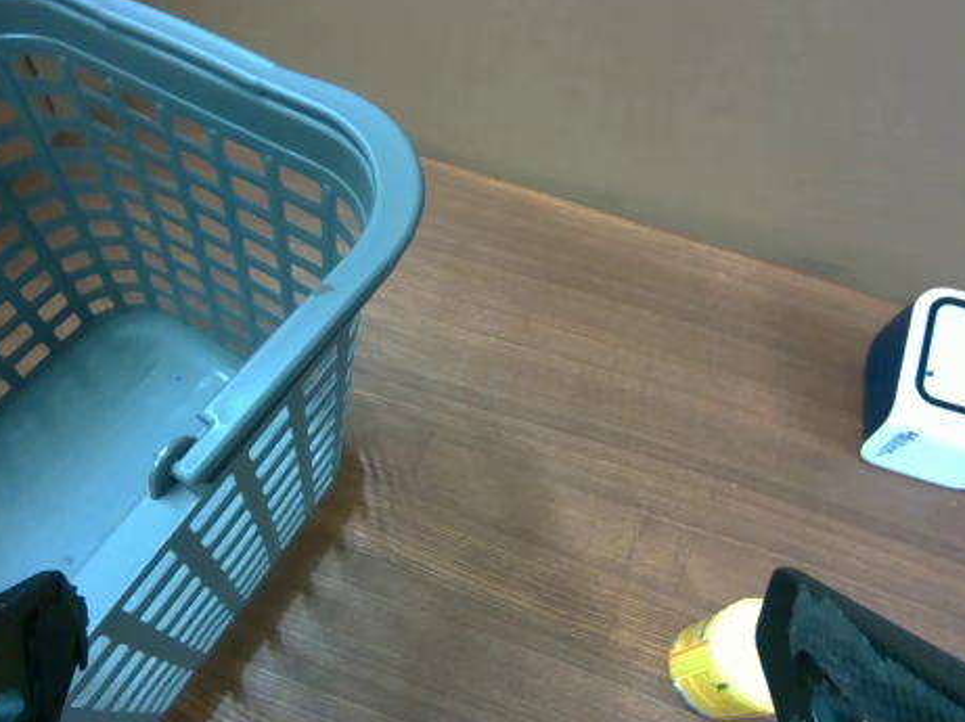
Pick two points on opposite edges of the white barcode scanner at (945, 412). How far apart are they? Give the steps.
Real size: about 14.0 cm
Edge pixels: (935, 481), (964, 293)
Size in the image = sqrt((964 - 935)^2 + (481 - 293)^2) = 190 px
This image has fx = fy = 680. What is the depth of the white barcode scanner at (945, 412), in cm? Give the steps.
Depth = focal length * real size / size in the image = 680 * 14.0 / 190 = 50.1 cm
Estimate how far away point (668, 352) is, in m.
0.569
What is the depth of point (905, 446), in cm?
49.0
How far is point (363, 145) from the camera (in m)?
0.279
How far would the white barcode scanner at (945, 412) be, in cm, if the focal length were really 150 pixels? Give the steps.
Depth = focal length * real size / size in the image = 150 * 14.0 / 190 = 11.1 cm
